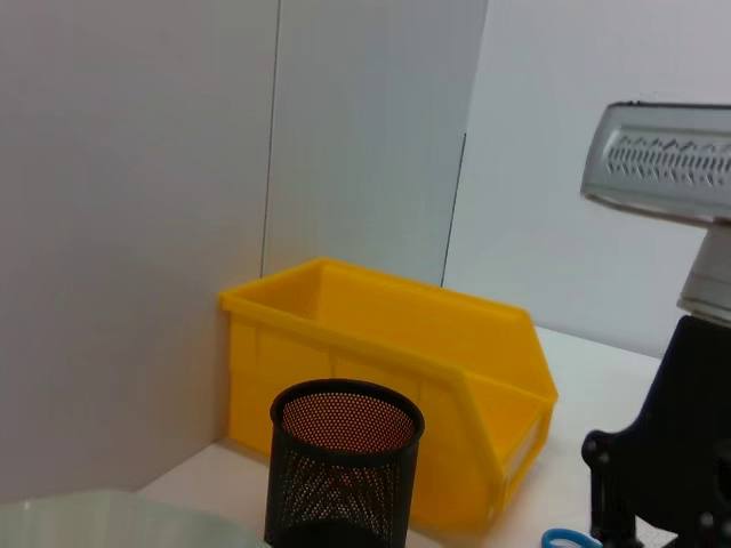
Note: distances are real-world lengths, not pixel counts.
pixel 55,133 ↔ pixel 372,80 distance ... 32.5 cm
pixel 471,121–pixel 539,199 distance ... 12.3 cm
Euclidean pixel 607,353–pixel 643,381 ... 7.2 cm
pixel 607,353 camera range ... 79.6 cm
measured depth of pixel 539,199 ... 82.4 cm
